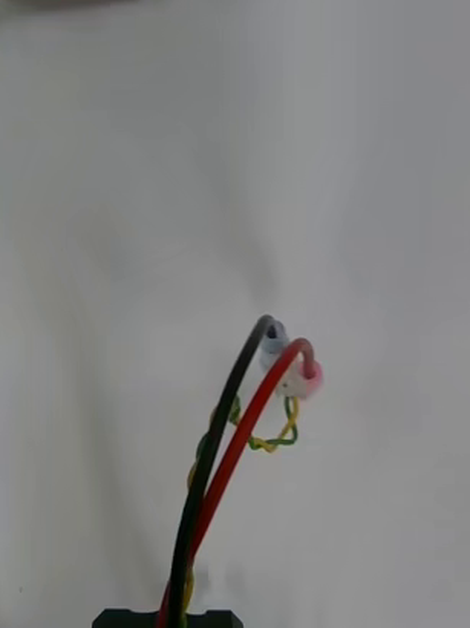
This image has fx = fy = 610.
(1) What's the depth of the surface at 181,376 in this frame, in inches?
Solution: 6.2 inches
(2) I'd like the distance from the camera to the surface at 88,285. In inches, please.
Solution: 5.9 inches
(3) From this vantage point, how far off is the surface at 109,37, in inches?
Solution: 5.3 inches
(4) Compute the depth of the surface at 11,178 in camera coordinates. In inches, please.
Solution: 5.5 inches
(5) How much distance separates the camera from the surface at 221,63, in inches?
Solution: 5.4 inches
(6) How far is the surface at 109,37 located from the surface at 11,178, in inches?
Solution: 1.5 inches
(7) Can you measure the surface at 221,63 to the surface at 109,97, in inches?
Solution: 1.0 inches
